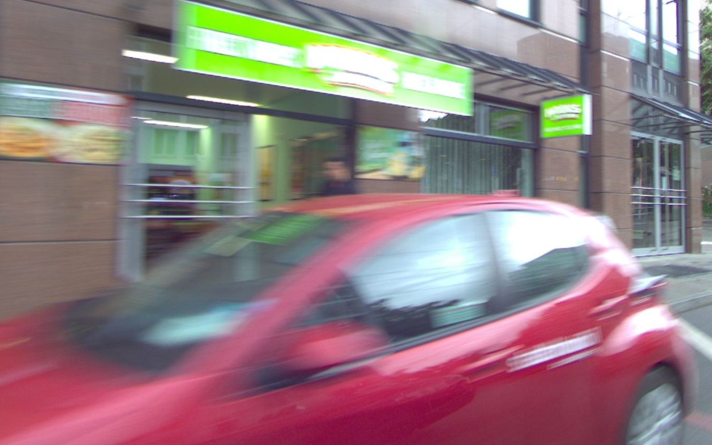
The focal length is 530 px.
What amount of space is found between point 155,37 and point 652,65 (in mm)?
9887

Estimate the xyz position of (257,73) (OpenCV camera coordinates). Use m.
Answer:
(-0.94, -1.39, 5.16)

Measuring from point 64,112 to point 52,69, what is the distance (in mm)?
363

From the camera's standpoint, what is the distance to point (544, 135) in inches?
332

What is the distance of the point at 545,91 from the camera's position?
329 inches

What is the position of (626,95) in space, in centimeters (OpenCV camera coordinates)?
(530, -238, 979)

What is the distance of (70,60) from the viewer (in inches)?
193

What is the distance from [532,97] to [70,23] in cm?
636

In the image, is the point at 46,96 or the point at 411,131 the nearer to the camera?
the point at 46,96

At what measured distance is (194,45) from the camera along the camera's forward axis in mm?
4829

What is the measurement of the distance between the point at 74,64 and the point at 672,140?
11.3 metres

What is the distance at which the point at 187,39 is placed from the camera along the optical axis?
15.7ft

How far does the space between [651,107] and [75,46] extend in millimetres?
10427

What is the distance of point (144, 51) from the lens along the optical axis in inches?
249

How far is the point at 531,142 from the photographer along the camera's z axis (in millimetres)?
8404

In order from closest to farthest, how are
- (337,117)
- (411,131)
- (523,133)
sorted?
(337,117), (411,131), (523,133)

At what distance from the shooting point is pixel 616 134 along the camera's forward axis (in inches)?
377

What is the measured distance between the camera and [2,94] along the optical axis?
462 cm

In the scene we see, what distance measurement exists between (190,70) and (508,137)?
514cm

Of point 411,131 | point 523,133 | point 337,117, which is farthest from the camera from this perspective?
point 523,133

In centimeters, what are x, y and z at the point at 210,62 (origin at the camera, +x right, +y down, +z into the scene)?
(-132, -141, 493)

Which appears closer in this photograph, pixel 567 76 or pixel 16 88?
pixel 16 88

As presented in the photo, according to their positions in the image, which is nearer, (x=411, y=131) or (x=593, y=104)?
(x=411, y=131)
